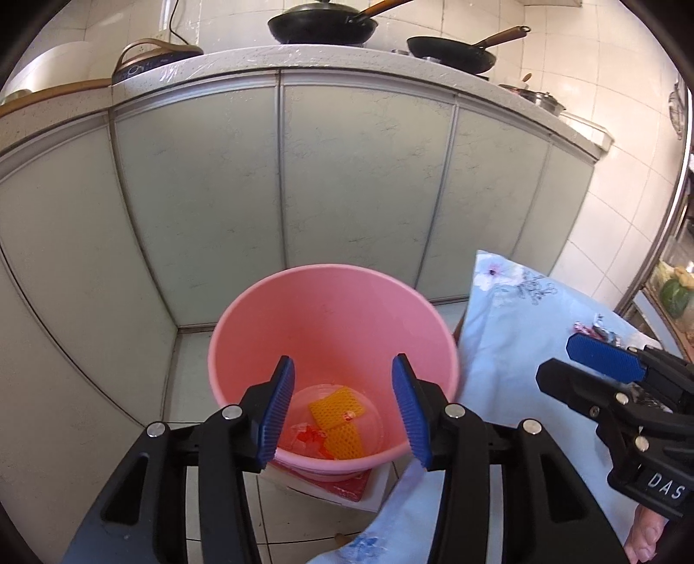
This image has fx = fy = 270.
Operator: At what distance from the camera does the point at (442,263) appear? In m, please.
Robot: Approximately 0.801 m
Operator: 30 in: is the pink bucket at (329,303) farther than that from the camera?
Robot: No
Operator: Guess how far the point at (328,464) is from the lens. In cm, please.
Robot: Approximately 15.0 cm
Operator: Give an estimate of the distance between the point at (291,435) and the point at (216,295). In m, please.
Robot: Approximately 0.484 m
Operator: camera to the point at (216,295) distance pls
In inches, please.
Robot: Approximately 27.2 in
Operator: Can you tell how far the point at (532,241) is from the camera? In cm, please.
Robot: Approximately 82.6 cm
